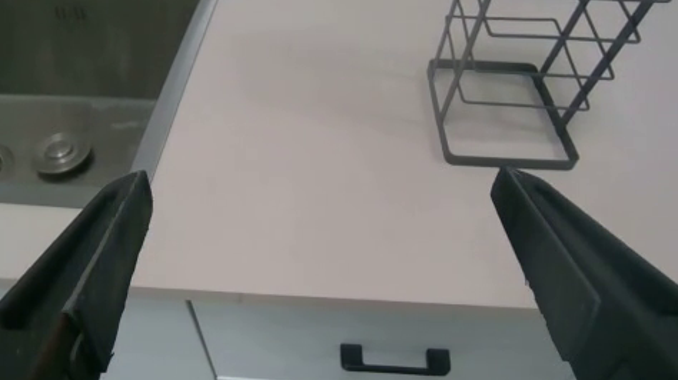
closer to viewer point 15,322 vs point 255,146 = point 15,322
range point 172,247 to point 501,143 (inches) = 11.6
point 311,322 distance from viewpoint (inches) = 14.2
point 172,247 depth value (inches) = 12.5
